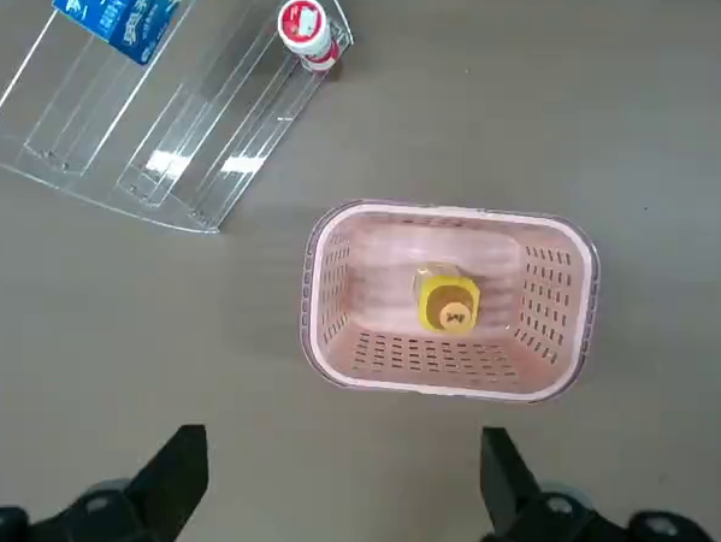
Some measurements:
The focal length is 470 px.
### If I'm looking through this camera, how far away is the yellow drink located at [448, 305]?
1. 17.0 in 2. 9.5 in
1.

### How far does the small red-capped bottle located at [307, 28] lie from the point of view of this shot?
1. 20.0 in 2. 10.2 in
1.

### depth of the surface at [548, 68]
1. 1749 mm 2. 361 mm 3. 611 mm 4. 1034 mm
3.

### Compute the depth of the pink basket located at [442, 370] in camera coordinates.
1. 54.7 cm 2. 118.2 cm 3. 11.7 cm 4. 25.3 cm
1.

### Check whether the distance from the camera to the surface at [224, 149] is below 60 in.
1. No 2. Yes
2.

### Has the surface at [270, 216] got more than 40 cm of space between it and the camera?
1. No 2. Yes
2.

